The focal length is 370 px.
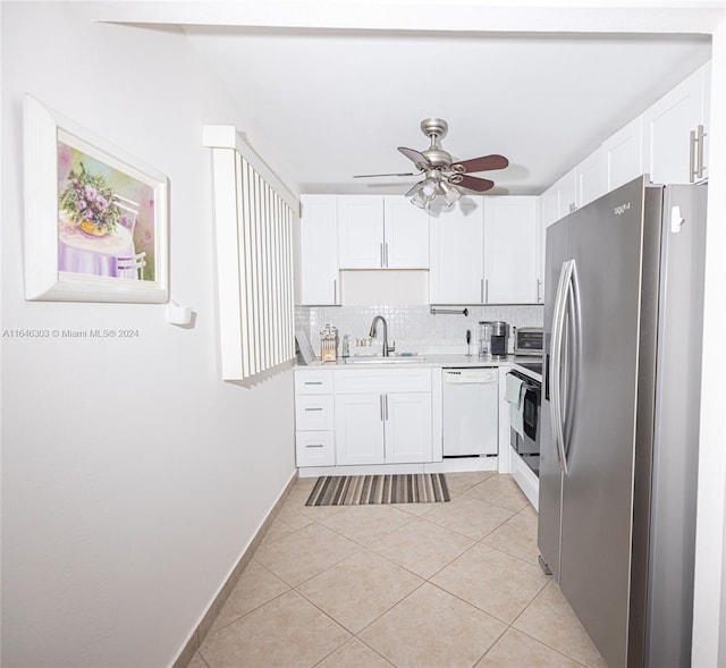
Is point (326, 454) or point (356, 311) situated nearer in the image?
point (326, 454)

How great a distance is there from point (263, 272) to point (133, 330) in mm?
1070

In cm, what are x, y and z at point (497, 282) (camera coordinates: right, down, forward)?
(122, -46, 339)

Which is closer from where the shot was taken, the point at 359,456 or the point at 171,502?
the point at 171,502

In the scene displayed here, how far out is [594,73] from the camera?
1731 mm

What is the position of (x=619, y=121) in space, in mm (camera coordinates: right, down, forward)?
(1504, -1241, 2186)

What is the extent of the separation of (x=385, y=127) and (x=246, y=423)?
1.91 metres

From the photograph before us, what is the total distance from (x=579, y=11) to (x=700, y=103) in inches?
38.2

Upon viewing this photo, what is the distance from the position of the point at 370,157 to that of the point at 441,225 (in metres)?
0.98

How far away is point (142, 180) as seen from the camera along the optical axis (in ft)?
3.88

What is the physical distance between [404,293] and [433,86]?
201 centimetres

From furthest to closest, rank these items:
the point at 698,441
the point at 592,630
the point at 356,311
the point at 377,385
the point at 356,311
the point at 377,385
the point at 592,630
the point at 698,441

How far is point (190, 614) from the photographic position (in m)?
1.48

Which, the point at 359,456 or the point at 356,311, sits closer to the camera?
the point at 359,456

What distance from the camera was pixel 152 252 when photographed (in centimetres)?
122

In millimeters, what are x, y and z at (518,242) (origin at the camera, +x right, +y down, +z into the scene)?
(1409, -830, 3373)

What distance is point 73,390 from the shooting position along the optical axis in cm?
95

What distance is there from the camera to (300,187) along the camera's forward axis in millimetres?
3373

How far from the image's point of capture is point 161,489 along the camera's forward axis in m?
1.31

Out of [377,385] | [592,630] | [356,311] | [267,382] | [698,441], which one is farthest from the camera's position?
[356,311]

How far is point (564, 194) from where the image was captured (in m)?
2.82

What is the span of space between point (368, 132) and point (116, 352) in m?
1.92

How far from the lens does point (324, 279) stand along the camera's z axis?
3346 millimetres
